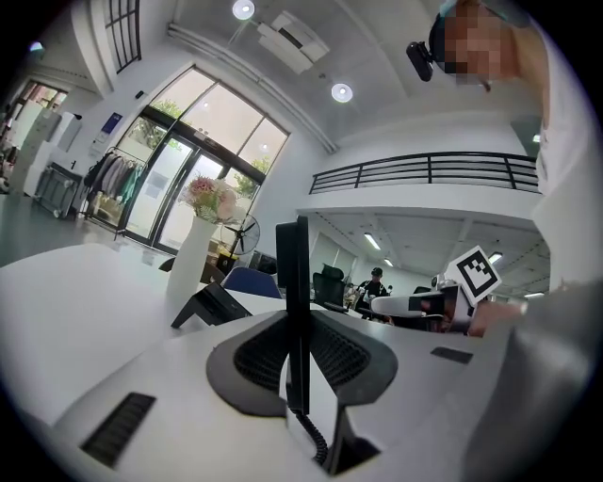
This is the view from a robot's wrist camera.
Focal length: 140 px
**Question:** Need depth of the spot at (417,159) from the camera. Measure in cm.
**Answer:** Somewhere near 219.6 cm.

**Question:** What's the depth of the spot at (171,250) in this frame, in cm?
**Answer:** About 251.8 cm.

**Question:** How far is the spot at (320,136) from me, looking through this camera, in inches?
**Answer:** 150.7 in from the camera.

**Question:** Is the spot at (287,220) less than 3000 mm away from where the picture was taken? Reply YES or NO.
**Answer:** NO.

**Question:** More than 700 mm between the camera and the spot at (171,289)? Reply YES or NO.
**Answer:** NO.

